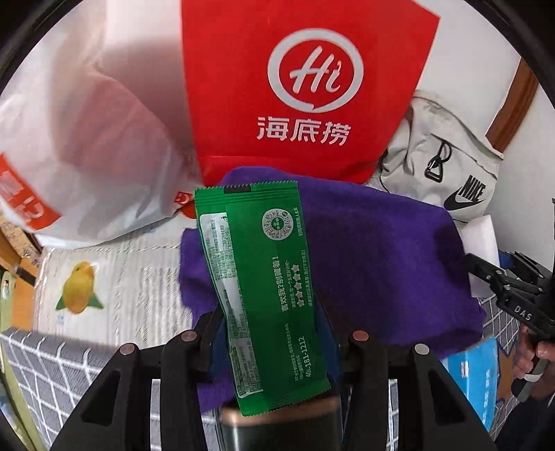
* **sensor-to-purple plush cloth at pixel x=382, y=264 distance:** 0.225 m.
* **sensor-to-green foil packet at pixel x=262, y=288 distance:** 0.098 m.
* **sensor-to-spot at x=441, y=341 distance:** 0.175 m.
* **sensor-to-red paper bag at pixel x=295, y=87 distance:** 0.149 m.
